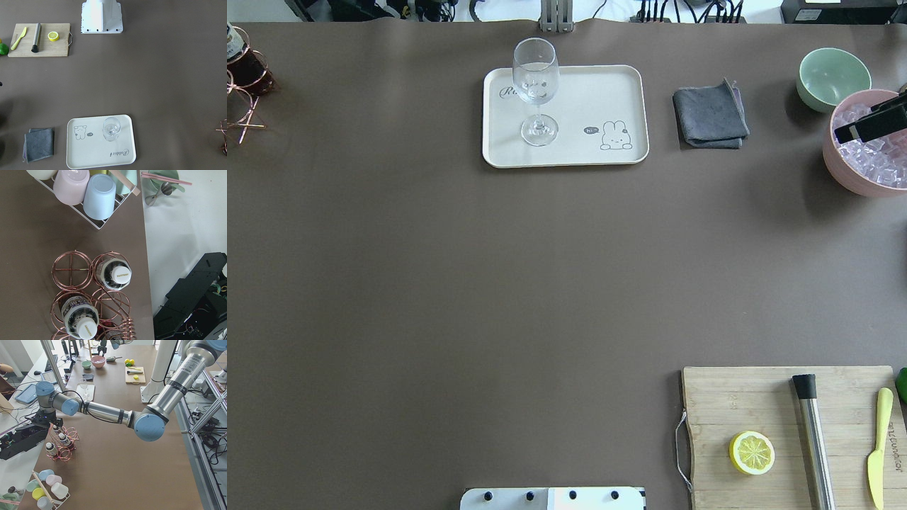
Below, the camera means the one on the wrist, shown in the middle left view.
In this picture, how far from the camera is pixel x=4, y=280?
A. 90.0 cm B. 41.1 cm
B
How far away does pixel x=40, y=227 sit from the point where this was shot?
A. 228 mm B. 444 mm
B
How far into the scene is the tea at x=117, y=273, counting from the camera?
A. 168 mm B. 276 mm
B
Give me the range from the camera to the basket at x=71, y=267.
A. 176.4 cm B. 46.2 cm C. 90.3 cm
B
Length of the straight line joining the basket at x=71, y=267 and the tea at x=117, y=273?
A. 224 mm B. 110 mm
A
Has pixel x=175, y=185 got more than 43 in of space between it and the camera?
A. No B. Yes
A
